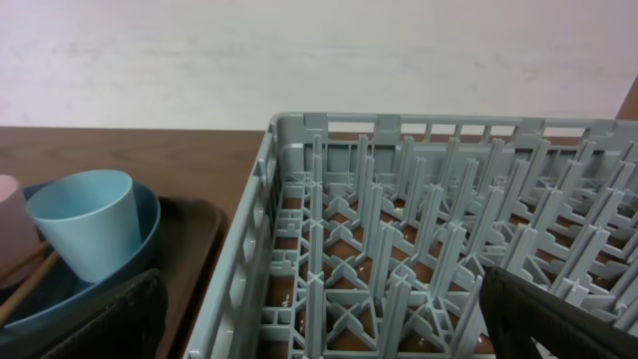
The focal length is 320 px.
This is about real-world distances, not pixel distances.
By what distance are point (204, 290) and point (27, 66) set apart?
56.7 cm

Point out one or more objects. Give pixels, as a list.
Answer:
- grey dishwasher rack (399, 200)

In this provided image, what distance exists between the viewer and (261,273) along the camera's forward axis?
276 mm

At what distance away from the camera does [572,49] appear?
531mm

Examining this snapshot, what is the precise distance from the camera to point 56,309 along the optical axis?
22.2cm

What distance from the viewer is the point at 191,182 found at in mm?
456

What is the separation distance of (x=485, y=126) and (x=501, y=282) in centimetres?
38.6

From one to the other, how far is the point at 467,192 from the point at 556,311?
0.306 m

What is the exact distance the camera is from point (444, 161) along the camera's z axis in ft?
1.333

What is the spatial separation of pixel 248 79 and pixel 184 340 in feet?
1.431

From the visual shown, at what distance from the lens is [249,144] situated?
56.8cm

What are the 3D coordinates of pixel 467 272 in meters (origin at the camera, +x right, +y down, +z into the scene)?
(0.137, 0.086, 0.291)

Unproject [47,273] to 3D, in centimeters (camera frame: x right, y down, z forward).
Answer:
(-24.5, 8.7, 29.2)

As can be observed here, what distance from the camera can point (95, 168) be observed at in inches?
19.13

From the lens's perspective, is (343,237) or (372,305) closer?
(372,305)

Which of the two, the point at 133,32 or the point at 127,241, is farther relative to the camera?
the point at 133,32

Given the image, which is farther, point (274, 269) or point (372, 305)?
point (274, 269)

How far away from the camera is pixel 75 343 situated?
6.1 cm
